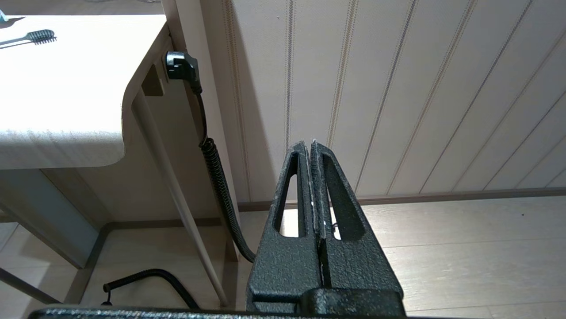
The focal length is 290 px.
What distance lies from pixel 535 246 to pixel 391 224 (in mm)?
488

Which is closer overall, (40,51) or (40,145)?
(40,145)

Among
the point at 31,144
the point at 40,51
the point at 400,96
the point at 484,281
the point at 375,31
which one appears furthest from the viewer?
the point at 484,281

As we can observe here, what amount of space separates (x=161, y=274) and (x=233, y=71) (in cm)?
77.6

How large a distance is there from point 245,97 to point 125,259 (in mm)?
803

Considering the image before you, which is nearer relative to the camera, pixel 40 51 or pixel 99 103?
pixel 99 103

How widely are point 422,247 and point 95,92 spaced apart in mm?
1057

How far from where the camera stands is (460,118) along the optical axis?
31.56 inches

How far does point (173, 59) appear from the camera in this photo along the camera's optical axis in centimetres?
39.0

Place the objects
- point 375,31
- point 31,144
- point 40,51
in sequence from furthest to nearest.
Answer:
point 375,31, point 40,51, point 31,144

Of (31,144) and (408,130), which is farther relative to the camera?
(408,130)

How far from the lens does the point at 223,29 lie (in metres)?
0.568

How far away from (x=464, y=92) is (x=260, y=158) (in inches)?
22.86

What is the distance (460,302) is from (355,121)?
2.185 ft

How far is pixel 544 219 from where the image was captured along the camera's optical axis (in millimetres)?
1064

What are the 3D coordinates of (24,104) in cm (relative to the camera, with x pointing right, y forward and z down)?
(-25.1, 27.3, -5.2)

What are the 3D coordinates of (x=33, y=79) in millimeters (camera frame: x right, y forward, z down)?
(-264, 297, -82)

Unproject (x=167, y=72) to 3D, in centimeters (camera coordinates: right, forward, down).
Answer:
(-16.5, 39.9, -12.1)

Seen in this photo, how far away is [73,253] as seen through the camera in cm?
97.7

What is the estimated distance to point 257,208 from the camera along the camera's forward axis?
3.602 feet

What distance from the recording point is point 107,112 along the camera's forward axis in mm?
272

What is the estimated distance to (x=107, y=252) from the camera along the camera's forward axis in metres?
1.071

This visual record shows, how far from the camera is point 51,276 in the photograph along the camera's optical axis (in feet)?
3.317
